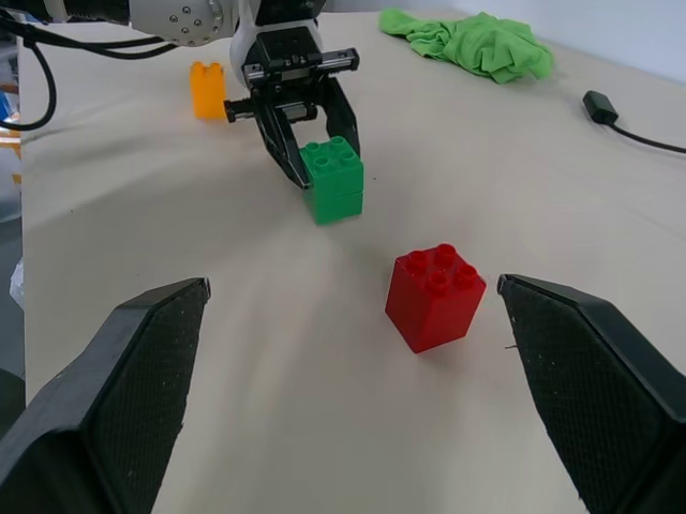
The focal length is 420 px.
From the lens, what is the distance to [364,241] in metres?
0.27

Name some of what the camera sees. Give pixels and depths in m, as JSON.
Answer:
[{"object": "yellow cube", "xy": [207, 89], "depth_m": 0.373}]

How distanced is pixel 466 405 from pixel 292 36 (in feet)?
0.81

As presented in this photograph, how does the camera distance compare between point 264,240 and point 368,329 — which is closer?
point 368,329

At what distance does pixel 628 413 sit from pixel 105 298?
22.8 cm

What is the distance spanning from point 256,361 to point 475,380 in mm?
100

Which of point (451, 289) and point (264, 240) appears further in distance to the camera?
point (264, 240)

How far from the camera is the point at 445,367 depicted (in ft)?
0.65

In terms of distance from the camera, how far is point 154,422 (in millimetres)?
70

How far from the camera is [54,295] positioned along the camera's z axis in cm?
22.1

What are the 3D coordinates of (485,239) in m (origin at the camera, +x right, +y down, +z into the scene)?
(0.097, -0.010, 0.277)

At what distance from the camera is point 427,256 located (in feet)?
0.66

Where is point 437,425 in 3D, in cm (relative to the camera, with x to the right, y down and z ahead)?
(4.2, 7.1, 17.6)

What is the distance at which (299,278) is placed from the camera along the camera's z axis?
0.788 feet

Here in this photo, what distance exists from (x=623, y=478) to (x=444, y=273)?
130 mm

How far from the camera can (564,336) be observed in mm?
78

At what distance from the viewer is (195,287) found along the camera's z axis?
0.10 metres
